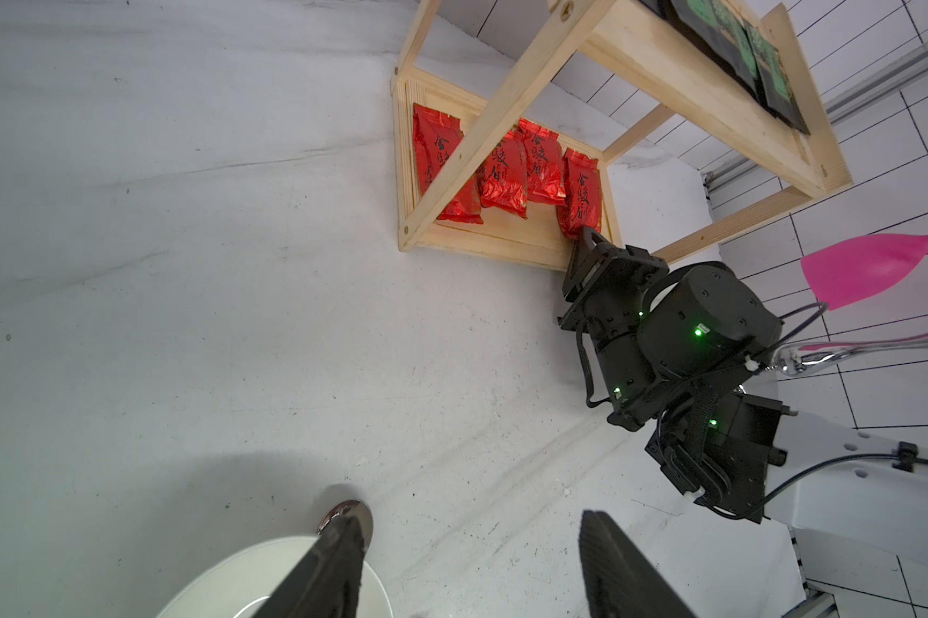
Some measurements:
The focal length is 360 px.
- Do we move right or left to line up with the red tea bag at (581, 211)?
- My answer: right.
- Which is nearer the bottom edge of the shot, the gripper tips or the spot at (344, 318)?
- The gripper tips are nearer the bottom of the shot than the spot at (344, 318).
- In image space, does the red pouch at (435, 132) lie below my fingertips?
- No.
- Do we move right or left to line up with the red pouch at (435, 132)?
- My answer: left.
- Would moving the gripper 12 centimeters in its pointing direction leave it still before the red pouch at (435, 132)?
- yes
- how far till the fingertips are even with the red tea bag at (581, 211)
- Estimated 0.348 meters.
